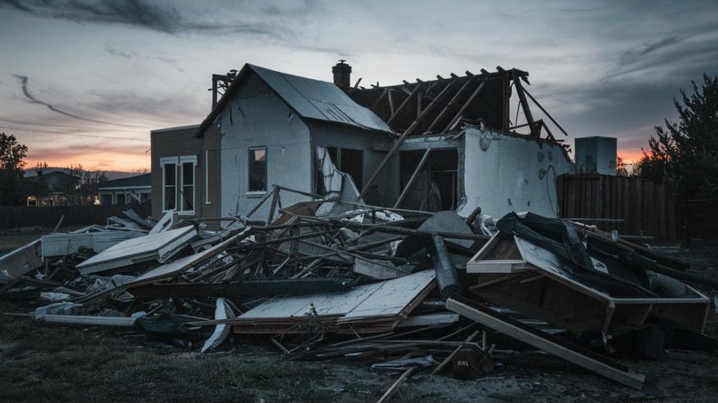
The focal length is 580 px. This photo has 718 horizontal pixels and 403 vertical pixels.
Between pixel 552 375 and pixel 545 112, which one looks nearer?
pixel 552 375

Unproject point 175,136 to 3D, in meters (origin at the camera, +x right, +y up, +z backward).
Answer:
(-5.70, 2.03, -17.87)

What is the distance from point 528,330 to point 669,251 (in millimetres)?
13883

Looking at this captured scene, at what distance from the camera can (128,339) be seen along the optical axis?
22.6 feet

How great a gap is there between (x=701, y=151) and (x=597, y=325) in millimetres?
20228

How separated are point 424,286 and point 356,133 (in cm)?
988

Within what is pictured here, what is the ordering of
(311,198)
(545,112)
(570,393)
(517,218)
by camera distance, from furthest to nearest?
1. (545,112)
2. (311,198)
3. (517,218)
4. (570,393)

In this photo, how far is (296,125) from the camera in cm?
1459

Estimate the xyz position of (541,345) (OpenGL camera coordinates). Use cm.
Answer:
(167, -131, -535)

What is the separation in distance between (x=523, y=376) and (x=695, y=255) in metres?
14.2

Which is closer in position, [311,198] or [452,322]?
[452,322]

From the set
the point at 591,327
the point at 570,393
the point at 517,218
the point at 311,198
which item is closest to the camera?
the point at 570,393

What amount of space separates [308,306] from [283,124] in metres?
8.79

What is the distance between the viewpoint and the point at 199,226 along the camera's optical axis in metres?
10.3

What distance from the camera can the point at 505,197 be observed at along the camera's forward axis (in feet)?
53.5

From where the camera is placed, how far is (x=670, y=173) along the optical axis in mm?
22989

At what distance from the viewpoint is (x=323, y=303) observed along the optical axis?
692cm

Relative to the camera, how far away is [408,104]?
18.2m

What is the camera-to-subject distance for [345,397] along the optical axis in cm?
458

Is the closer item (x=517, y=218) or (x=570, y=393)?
(x=570, y=393)

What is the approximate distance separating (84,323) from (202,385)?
10.9ft

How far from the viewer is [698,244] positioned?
2032 cm

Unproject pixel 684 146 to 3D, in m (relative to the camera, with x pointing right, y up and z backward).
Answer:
(13.19, 2.24, -23.79)
